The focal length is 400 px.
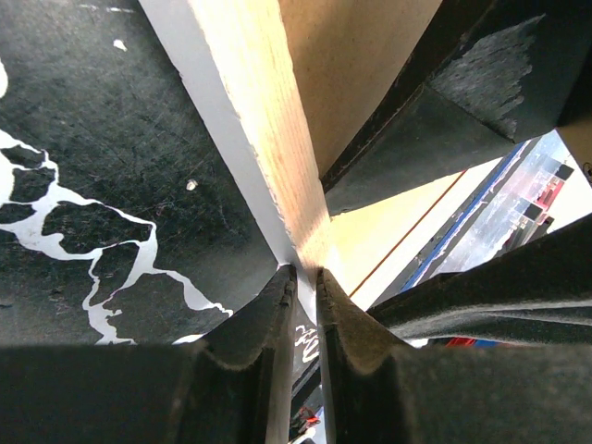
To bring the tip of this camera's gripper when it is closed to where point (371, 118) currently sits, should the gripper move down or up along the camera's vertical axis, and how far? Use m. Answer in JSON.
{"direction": "up", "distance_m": 0.047}

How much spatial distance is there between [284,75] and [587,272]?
62mm

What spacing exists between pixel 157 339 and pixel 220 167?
2.53 inches

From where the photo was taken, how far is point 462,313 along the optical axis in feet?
0.27

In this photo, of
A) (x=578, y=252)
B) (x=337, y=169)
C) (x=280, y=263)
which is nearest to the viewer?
(x=578, y=252)

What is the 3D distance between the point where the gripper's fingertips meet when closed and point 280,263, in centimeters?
0.9

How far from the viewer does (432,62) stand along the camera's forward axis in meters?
0.09

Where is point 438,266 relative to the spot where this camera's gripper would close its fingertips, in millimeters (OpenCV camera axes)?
(150, 29, 272)

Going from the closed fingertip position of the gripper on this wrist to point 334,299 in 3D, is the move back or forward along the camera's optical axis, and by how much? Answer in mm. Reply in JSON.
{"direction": "back", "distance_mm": 43}

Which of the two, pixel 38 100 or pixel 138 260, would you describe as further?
pixel 138 260

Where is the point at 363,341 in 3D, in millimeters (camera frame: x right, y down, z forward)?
(13, 24, 78)

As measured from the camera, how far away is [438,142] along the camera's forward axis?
0.366 ft

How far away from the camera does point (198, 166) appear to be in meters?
0.10

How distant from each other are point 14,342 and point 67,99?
0.06 m

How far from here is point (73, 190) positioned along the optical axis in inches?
3.22

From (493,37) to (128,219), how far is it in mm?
91

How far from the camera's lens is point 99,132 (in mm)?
79

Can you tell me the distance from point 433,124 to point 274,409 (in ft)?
0.26

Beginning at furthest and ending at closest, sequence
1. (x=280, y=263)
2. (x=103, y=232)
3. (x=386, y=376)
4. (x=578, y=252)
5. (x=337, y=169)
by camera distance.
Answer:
(x=280, y=263) → (x=337, y=169) → (x=103, y=232) → (x=578, y=252) → (x=386, y=376)

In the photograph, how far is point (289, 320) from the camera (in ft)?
0.38

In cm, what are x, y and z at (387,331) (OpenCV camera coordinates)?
(2.0, 2.4, 8.5)

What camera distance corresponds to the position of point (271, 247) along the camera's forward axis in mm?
139

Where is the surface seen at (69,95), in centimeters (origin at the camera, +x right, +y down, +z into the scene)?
(-4.0, -2.2, 7.1)

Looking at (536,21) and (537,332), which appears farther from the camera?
(537,332)

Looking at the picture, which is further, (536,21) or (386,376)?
(536,21)

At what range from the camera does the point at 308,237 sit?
0.12 m
